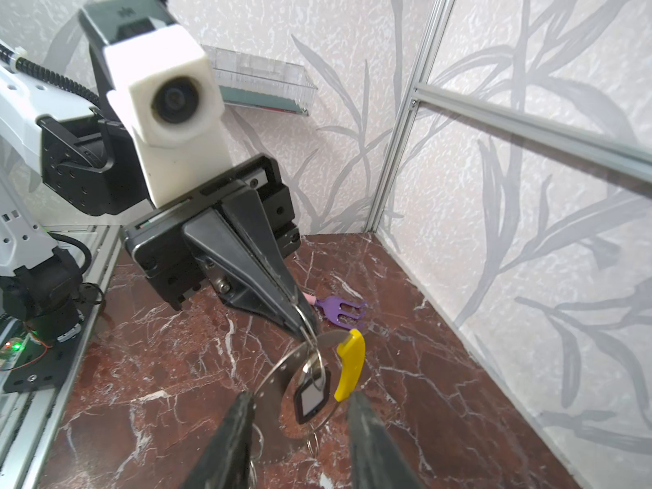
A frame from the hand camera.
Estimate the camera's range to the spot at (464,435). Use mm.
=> 460 millimetres
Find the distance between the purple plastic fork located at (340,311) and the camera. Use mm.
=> 598 millimetres
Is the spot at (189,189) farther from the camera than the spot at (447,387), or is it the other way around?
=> the spot at (447,387)
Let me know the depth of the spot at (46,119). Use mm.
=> 199 millimetres
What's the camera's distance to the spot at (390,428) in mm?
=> 438 millimetres
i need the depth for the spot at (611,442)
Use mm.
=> 447 millimetres
